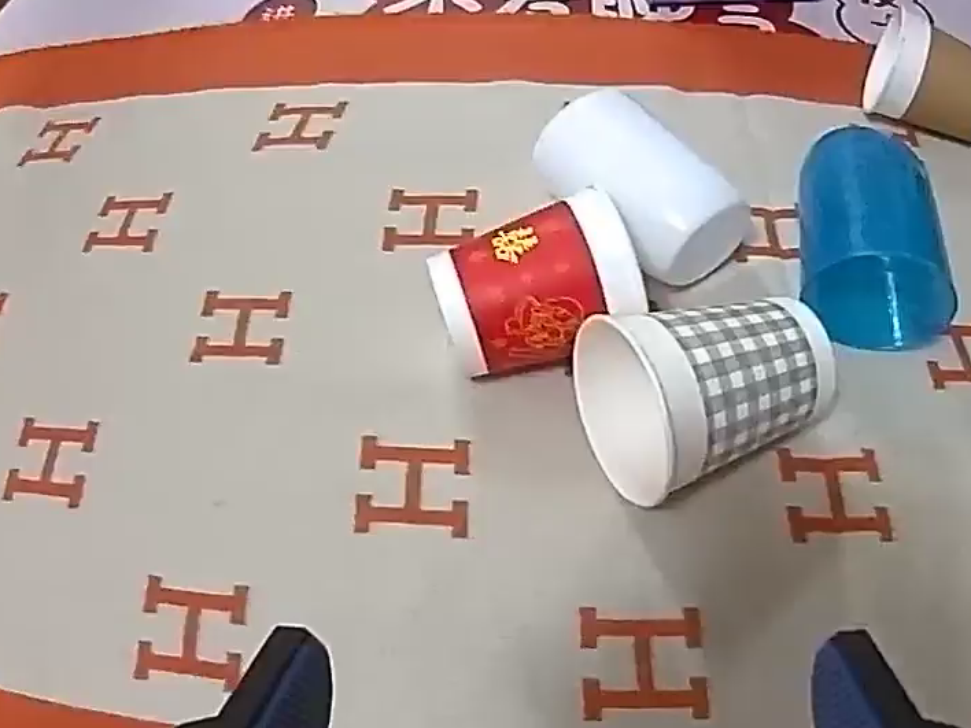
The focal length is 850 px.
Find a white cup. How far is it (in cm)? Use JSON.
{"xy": [642, 187], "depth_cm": 37.1}
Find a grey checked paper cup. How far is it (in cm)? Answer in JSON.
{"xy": [706, 395], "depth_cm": 29.9}
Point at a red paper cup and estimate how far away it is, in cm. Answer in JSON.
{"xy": [532, 285], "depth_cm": 33.2}
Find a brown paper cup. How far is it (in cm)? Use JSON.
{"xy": [944, 82], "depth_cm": 44.6}
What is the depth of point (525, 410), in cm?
36.5
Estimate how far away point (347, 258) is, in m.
0.41
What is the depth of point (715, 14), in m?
0.55
